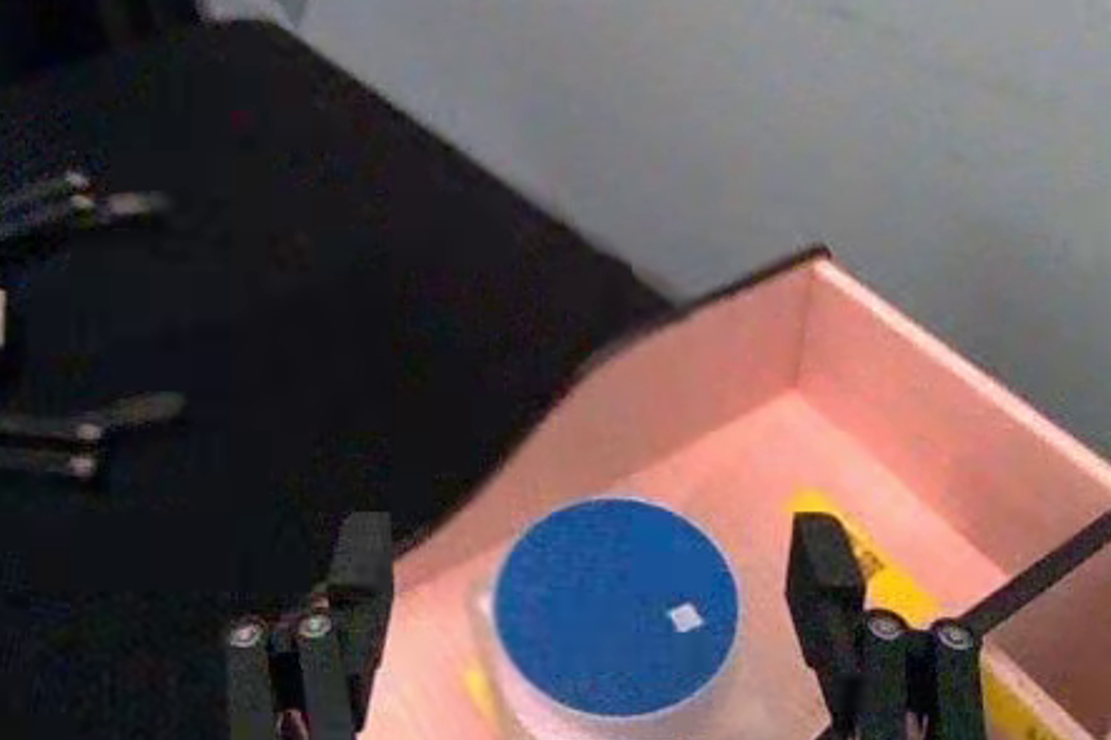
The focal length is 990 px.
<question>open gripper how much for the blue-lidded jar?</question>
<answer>The blue-lidded jar: about 5.1 cm.</answer>
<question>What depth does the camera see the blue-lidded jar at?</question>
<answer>20.5 cm.</answer>
